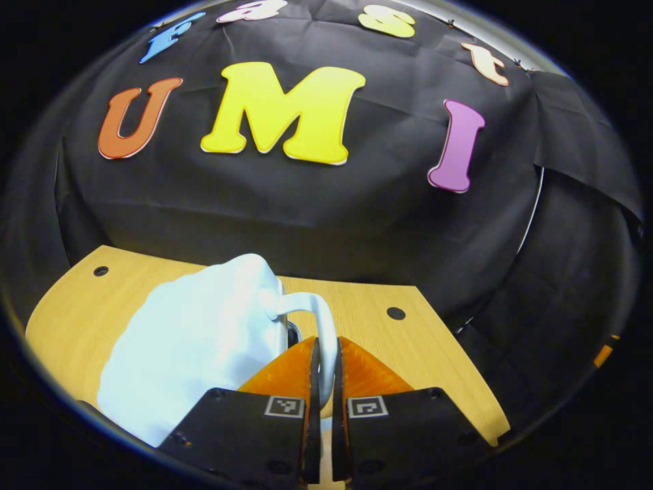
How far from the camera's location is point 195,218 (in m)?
0.462

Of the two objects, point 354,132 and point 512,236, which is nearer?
point 354,132

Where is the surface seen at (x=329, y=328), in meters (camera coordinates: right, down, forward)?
(0.002, 0.062, 0.132)

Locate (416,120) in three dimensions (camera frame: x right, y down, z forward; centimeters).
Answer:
(22.5, -36.1, 42.5)

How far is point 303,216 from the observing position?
0.501 m

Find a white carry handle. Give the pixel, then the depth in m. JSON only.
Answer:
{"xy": [324, 322], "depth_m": 0.135}

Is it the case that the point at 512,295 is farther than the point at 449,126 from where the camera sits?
Yes

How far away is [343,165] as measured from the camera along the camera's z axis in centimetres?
45.9

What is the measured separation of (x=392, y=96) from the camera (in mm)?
395

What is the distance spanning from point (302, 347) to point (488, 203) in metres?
0.705

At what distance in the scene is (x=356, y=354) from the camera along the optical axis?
11.2 cm

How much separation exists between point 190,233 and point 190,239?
1.8cm

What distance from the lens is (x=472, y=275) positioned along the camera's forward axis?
619mm

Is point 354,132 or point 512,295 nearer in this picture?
point 354,132

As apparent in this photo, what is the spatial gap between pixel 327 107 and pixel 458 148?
0.372 m

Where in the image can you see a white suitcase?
(196,347)

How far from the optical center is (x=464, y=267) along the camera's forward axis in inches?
24.14

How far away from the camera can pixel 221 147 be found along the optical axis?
40.1 centimetres

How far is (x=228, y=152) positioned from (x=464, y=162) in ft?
2.018
